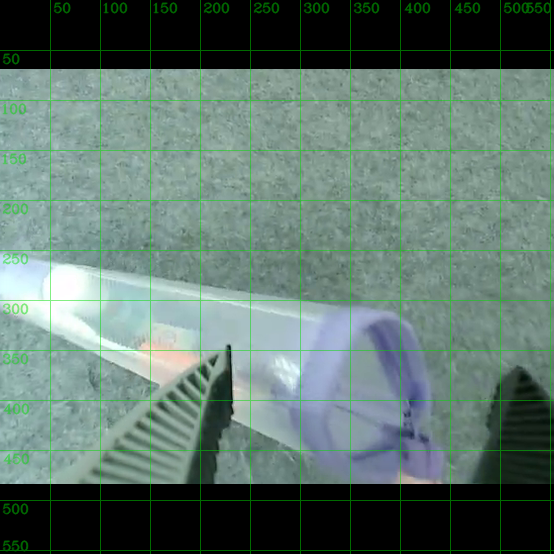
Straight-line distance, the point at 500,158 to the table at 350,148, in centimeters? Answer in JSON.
{"result_cm": 14.5}
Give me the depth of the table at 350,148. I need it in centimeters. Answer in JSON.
{"result_cm": 38.6}
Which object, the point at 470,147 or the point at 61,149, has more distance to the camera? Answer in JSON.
{"result": "point at 470,147"}
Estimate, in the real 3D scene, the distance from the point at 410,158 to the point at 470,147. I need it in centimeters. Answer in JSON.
{"result_cm": 6.1}
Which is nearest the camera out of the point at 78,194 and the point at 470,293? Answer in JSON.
{"result": "point at 78,194"}
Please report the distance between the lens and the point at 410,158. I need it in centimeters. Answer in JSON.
{"result_cm": 39.7}
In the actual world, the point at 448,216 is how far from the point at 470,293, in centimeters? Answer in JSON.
{"result_cm": 6.9}
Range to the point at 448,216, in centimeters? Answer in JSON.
{"result_cm": 39.0}
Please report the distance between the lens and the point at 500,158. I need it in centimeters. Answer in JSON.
{"result_cm": 41.6}
